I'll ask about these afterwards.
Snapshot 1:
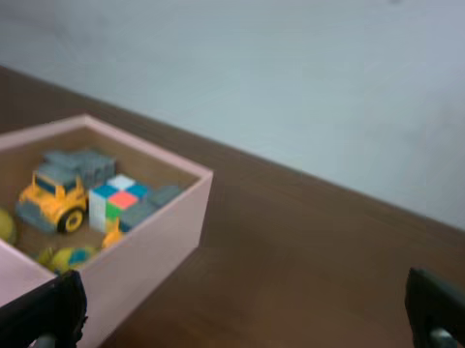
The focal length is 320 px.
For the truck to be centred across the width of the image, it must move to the right.
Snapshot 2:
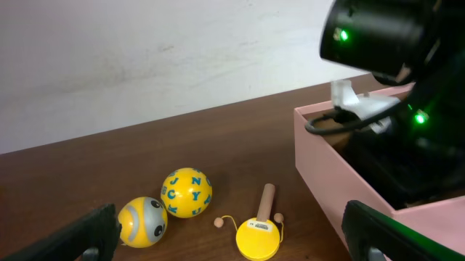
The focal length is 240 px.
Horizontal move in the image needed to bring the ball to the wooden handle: right.
